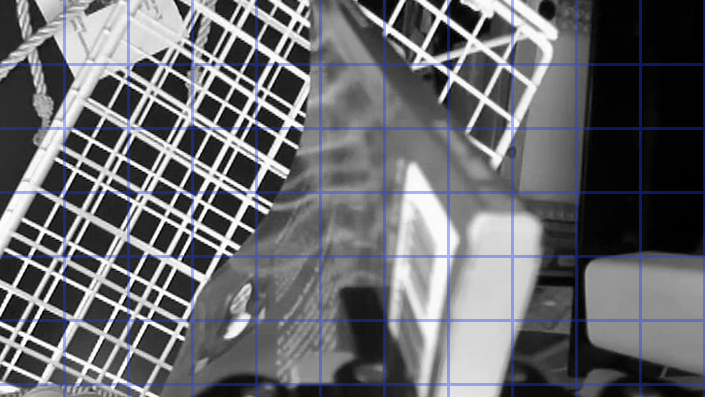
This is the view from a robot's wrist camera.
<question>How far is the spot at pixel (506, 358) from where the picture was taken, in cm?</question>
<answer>11.5</answer>
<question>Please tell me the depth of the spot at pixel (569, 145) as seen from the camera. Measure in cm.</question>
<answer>107.1</answer>
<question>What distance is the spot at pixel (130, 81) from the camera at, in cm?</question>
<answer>80.7</answer>
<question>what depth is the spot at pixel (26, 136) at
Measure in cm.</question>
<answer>76.5</answer>
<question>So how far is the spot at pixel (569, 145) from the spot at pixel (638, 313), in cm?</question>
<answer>28.5</answer>
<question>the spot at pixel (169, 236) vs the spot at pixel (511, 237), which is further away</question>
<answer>spot at pixel (169, 236)</answer>
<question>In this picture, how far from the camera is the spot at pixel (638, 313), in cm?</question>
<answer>85.6</answer>
